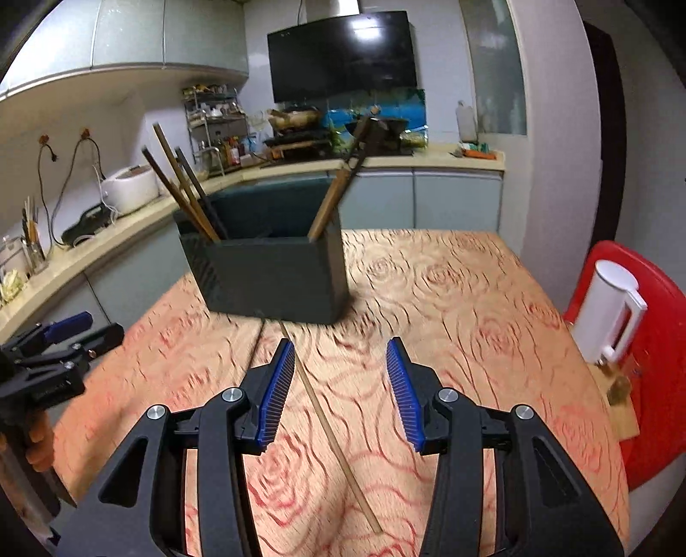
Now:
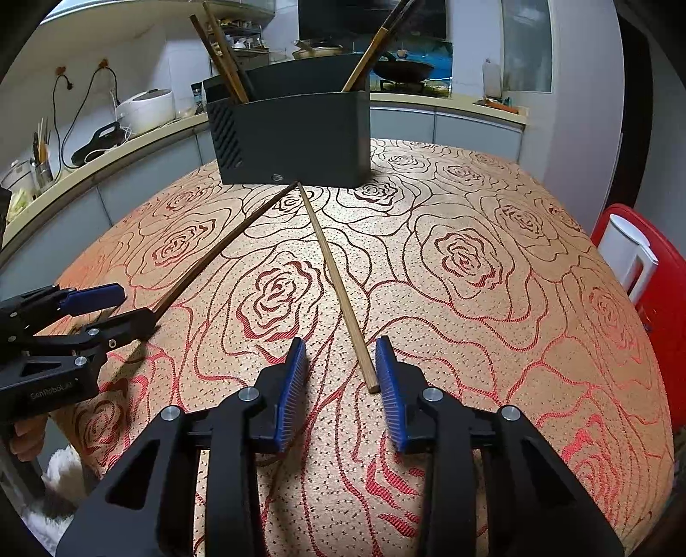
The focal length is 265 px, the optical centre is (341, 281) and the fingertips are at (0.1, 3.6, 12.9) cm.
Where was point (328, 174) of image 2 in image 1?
[306, 311]
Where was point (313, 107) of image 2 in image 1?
[284, 254]
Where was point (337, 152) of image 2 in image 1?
[313, 294]
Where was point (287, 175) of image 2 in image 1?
[268, 311]
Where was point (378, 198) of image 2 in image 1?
[356, 341]
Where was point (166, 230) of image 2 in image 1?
[165, 375]
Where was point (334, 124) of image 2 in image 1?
[306, 270]
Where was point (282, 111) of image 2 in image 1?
[254, 256]
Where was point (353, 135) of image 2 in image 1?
[327, 278]
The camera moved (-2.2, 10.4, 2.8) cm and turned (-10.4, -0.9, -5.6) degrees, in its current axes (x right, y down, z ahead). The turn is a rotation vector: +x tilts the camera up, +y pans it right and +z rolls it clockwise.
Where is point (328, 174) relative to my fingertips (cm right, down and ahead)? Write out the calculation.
Match in image 1: (306, 311)
Lens distortion: too large to triangulate
Depth ≈ 28.8 cm
Right of the camera ≈ -1.5 cm
Down from the camera ≈ -12.4 cm
Offset = (right, down, depth) - fingertips = (-1.5, -12.4, 28.8) - (0.1, 3.6, 12.9) = (-1.6, -16.0, 15.9) cm
Would the fingertips close on that exact spot? no
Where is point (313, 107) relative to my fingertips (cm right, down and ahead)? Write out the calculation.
Match in image 1: (284, 254)
Lens distortion: too large to triangulate
Depth ≈ 23.6 cm
Right of the camera ≈ -2.9 cm
Down from the camera ≈ -18.5 cm
Offset = (right, down, depth) - fingertips = (-2.9, -18.5, 23.6) - (0.1, 3.6, 12.9) = (-3.0, -22.1, 10.7) cm
Would the fingertips close on that exact spot? no
